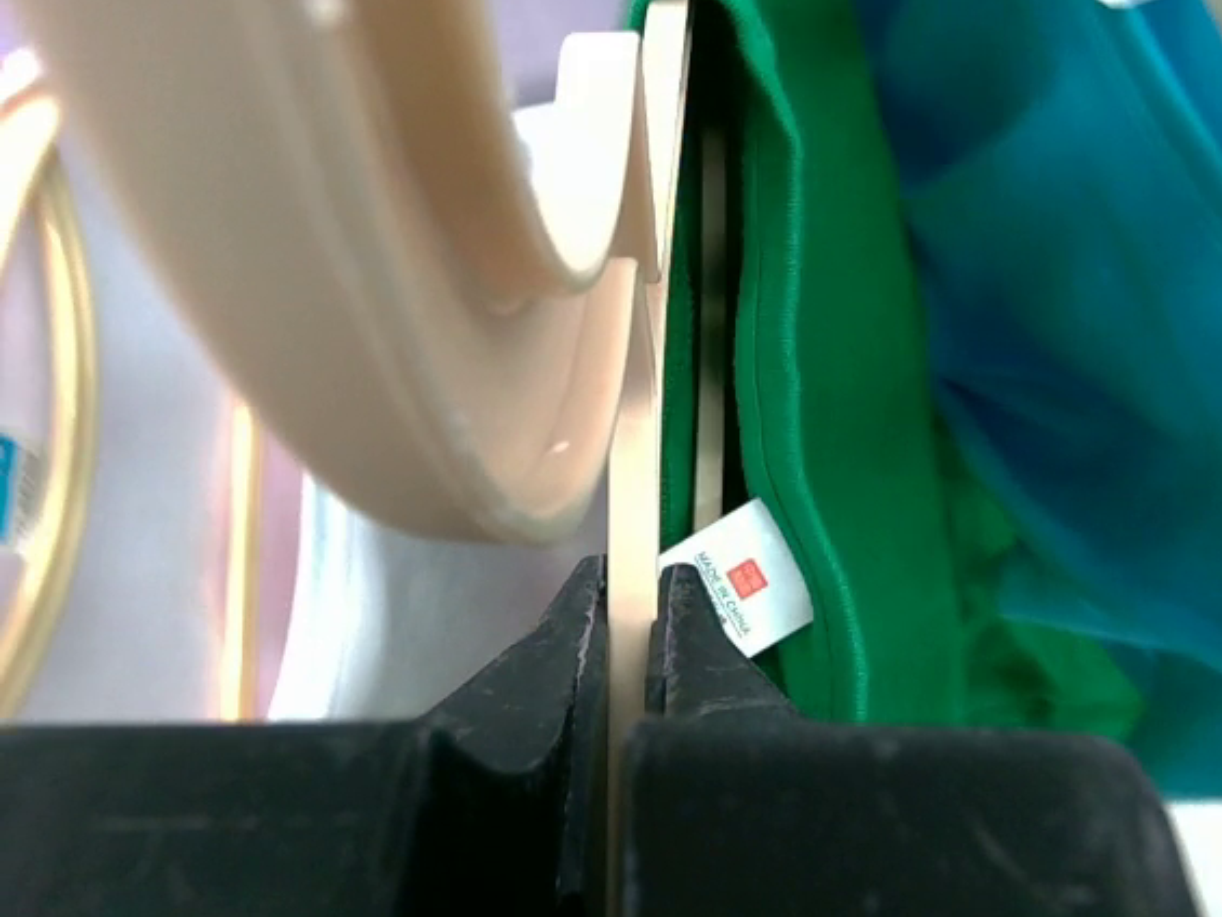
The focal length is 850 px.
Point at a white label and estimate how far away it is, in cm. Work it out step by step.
Pixel: (742, 556)
Edges: (708, 528), (774, 643)
Size in the image = sqrt((774 - 708)^2 + (643 - 528)^2) = 133 px
True size: about 2.6 cm
Distance = focal length * true size / size in the image = 850 * 2.6 / 133 = 16.6 cm
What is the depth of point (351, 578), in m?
0.256
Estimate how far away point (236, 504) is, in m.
0.238
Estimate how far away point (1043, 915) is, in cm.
3.0
